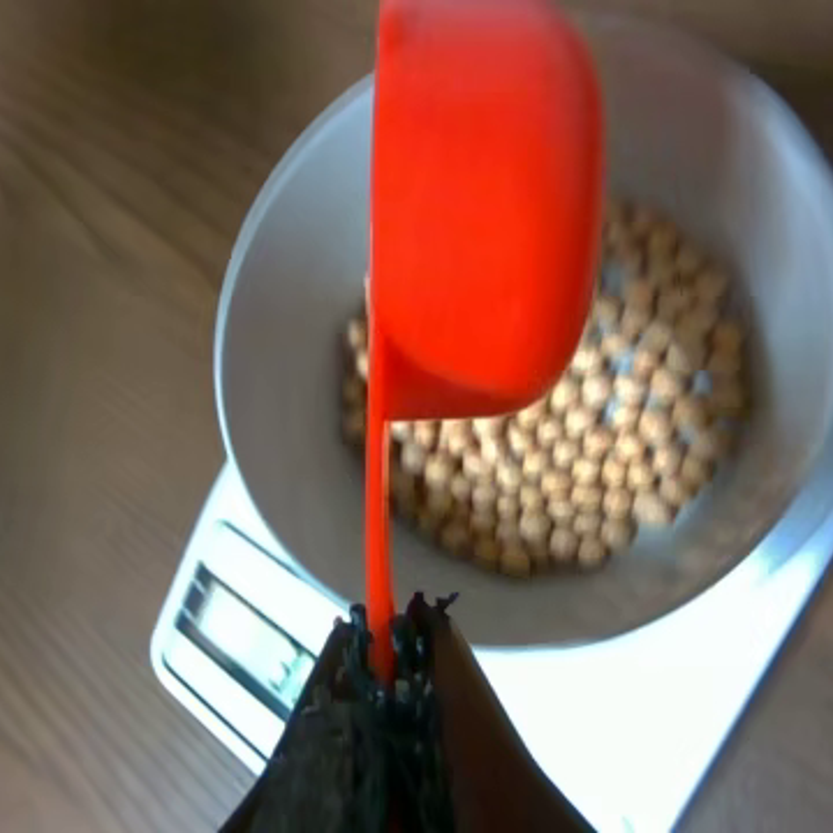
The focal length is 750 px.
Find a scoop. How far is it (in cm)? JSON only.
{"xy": [484, 165], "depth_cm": 9.1}
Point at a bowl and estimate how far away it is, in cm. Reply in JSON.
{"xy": [716, 160], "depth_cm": 14.7}
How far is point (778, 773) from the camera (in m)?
0.181
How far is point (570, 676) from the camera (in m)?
0.184
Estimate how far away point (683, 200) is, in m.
0.164
